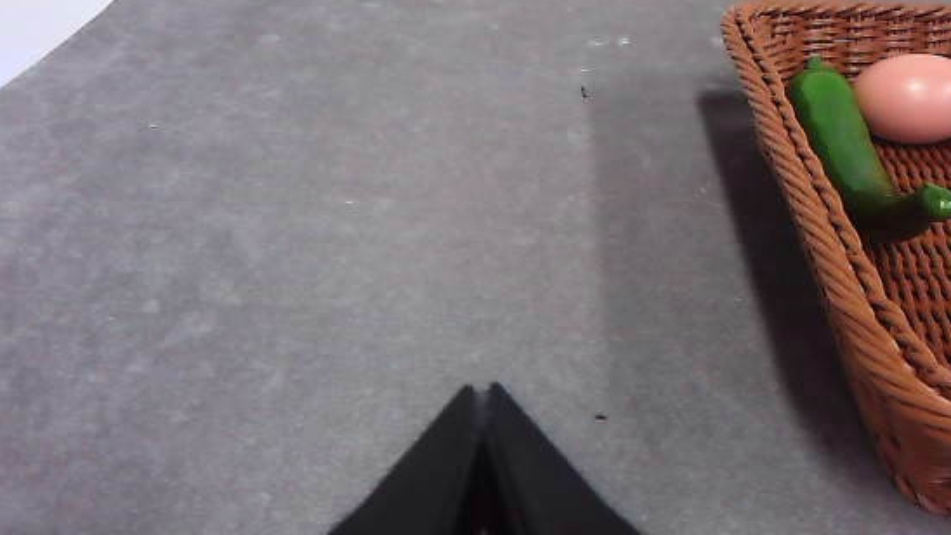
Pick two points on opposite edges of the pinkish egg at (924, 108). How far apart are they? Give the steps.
True span ≈ 4.4 cm
Opposite edges: (908, 55), (935, 143)
Span in the image = sqrt((935 - 908)^2 + (143 - 55)^2) = 92 px
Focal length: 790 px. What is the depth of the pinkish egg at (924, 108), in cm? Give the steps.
Depth = focal length * true span / span in the image = 790 * 4.4 / 92 = 37.8 cm
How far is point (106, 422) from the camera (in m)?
0.264
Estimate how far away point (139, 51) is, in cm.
51.7
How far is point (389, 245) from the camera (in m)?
0.345
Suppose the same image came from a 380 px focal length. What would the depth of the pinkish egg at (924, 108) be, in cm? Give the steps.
Depth = focal length * true span / span in the image = 380 * 4.4 / 92 = 18.2 cm
